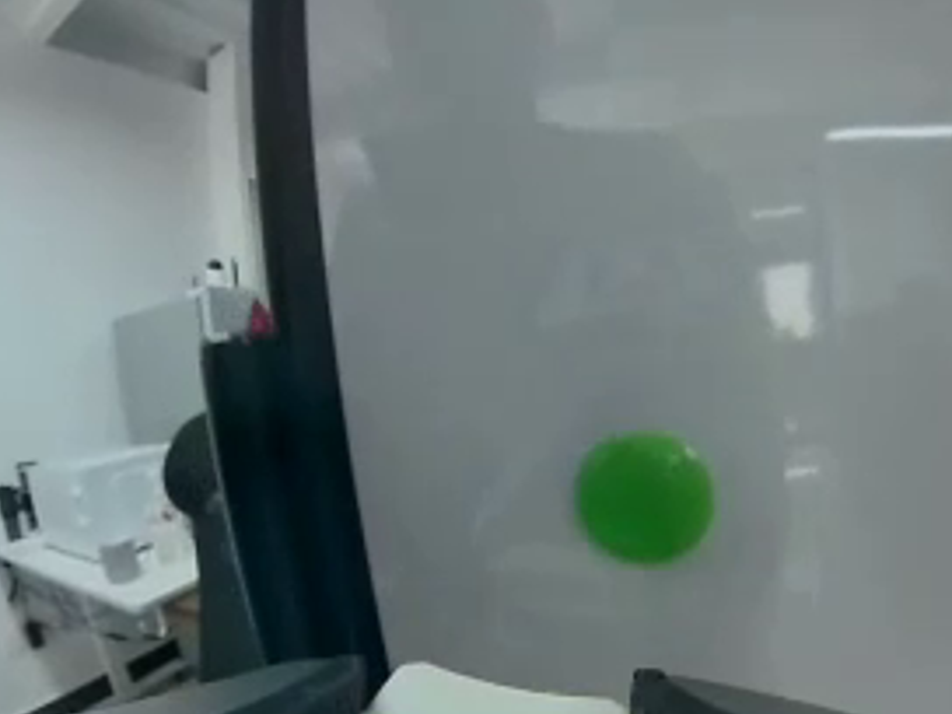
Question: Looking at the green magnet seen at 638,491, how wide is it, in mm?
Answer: approximately 30 mm

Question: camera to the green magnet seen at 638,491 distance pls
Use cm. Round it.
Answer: approximately 11 cm

